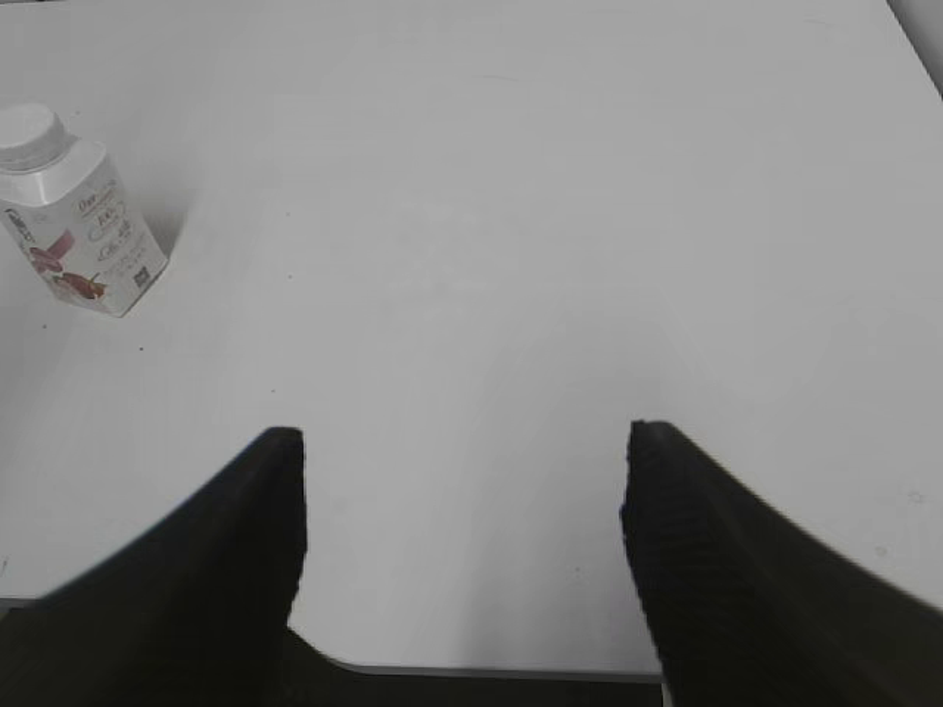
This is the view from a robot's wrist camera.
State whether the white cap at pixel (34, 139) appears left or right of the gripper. left
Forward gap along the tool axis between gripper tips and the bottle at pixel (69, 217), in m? 0.276
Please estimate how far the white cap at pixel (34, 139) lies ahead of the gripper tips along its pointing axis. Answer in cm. 27.4
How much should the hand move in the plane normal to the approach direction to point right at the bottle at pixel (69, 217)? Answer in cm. 20.3 left, then 3.2 down
